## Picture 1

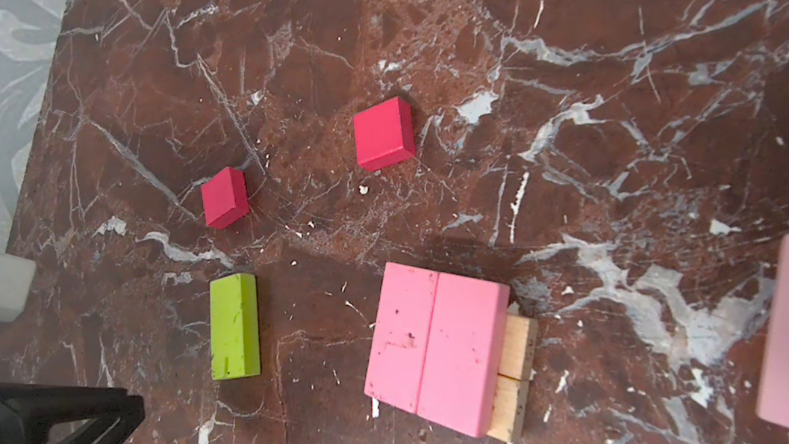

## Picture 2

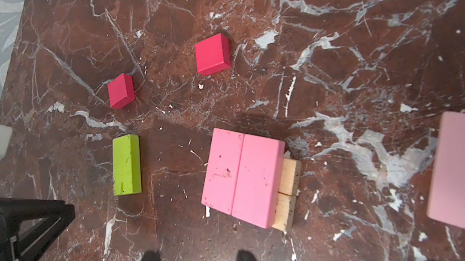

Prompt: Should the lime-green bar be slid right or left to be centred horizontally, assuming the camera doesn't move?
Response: right

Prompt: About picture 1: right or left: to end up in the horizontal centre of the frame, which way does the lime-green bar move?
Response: right

